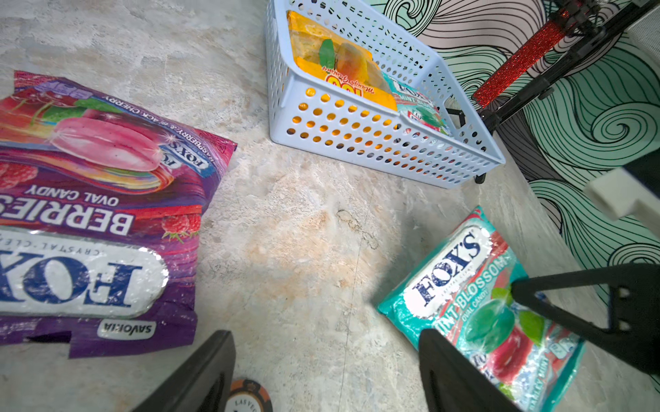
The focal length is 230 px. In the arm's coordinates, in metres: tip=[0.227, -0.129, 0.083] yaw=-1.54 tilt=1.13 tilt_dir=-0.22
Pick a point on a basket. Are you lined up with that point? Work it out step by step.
Basket: at (321, 121)
Where the gripper would land if lowered straight down: (269, 354)
Error right in the image: about 0.014 m
Error up in the image: about 0.183 m
Image right, in the arm's axes = (cos(yaw), sin(yaw)) = (cos(-1.54), sin(-1.54)) = (0.031, -1.000)
Image up, in the arm's axes = (-sin(yaw), cos(yaw)) = (1.000, 0.031)
Move = error right * image right + error up * image up = 0.014 * (0.031, -1.000) + 0.183 * (1.000, 0.031) = (0.183, -0.008) m
New position = tip + move = (0.227, -0.129) + (0.183, -0.008) = (0.410, -0.137) m
Distance to move = sqrt(0.183^2 + (-0.008)^2) = 0.183 m
Lined up (within 0.02 m)? 0.183 >= 0.02, so no
